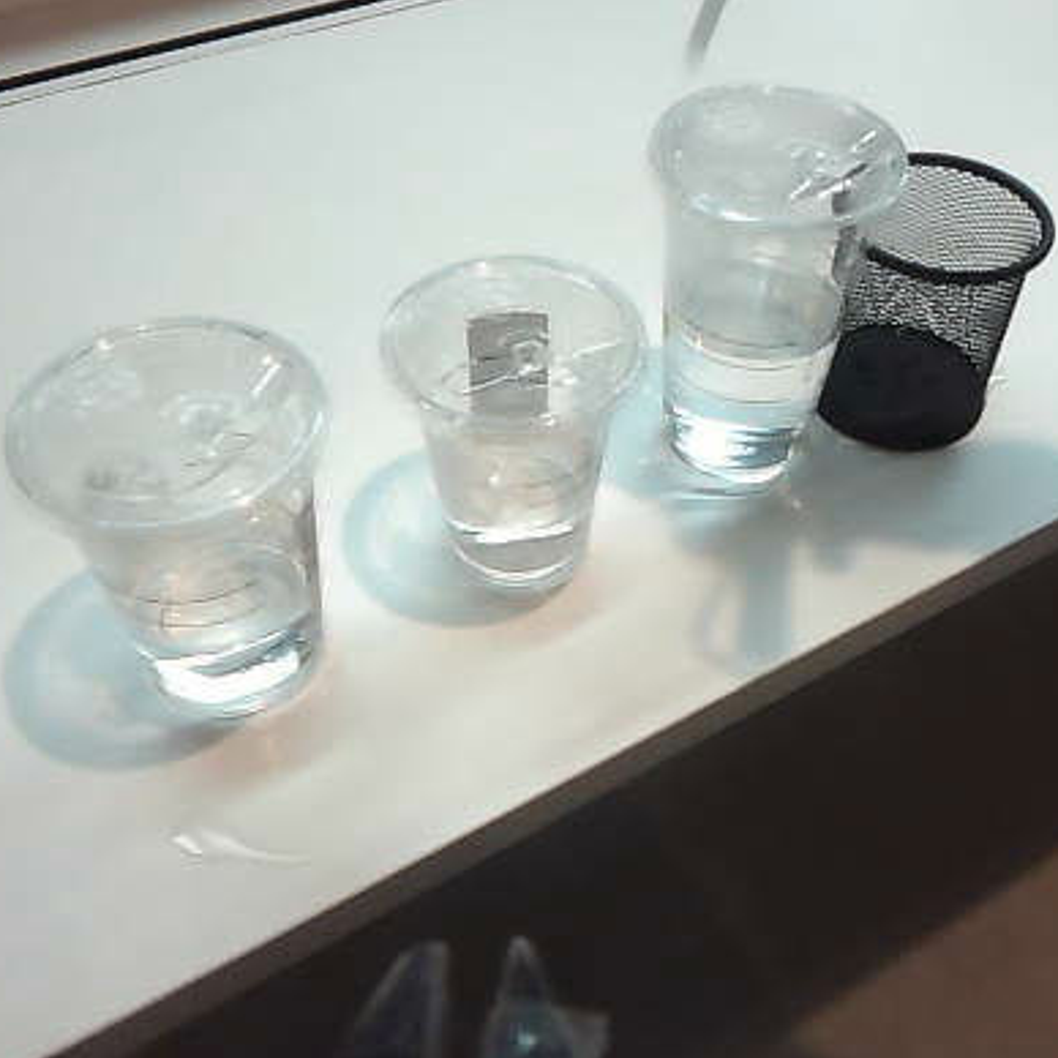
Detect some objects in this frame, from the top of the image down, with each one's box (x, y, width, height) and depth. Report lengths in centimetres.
- clear plastic cup: [652, 85, 256, 403]; 45.3 cm
- black mesh pen holder: [821, 153, 234, 297]; 52.0 cm
- clear plastic cup: [382, 256, 262, 336]; 44.6 cm
- clear plastic cup: [5, 319, 322, 398]; 38.6 cm

